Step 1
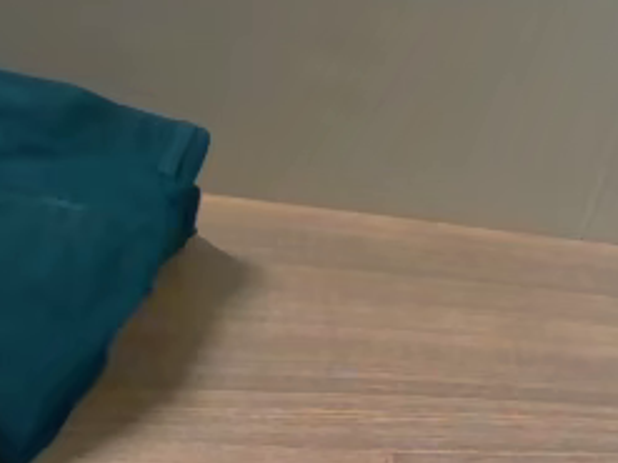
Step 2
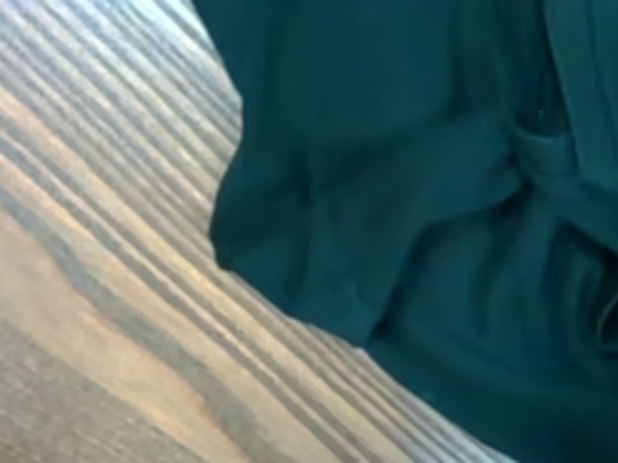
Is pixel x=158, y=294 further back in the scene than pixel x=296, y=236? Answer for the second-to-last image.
Nope
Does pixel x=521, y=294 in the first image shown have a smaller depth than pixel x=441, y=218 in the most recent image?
Nope
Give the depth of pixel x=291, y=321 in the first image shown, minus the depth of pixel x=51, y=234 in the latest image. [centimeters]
15.6 cm
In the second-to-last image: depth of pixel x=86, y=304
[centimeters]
36.9 cm
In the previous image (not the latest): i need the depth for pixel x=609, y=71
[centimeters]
58.6 cm
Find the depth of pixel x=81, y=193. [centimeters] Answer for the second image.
32.3 cm
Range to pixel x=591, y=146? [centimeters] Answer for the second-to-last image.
61.4 cm
